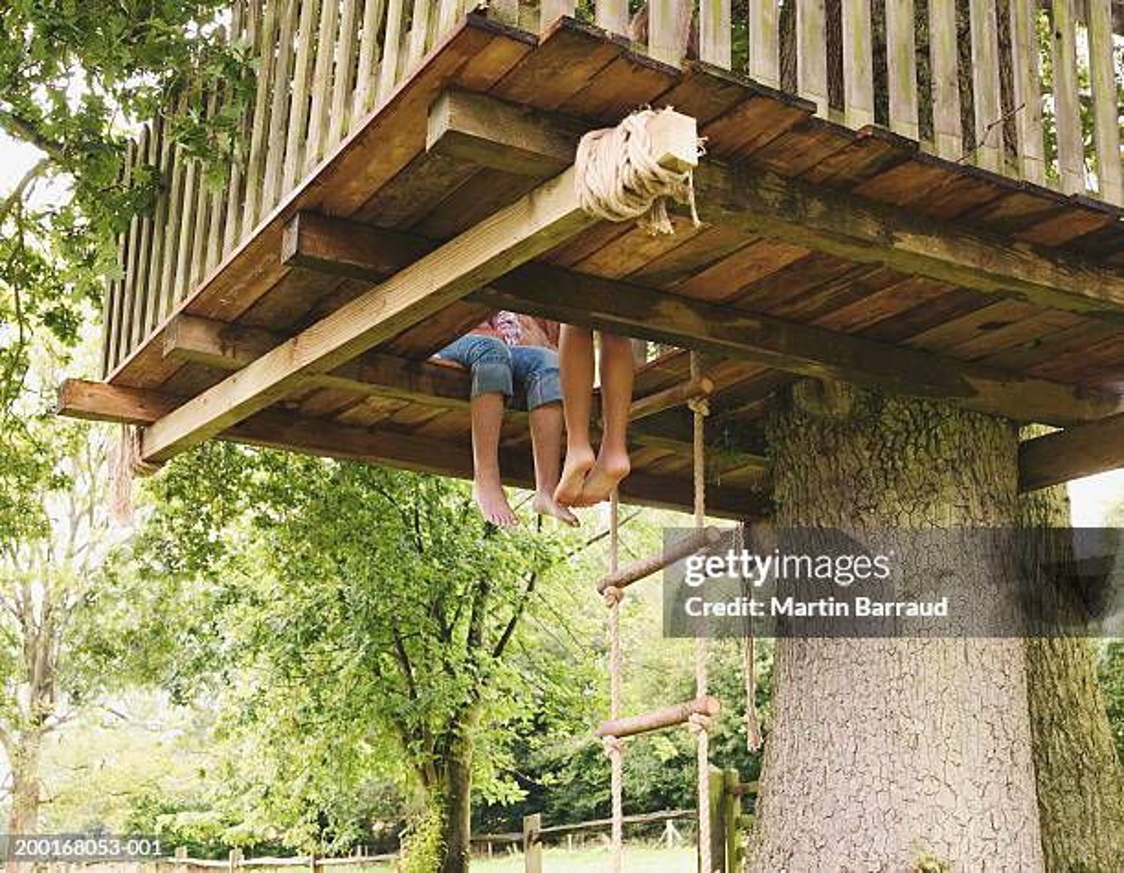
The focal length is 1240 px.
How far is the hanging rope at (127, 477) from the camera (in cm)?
443.4
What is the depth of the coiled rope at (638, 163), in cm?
212.1
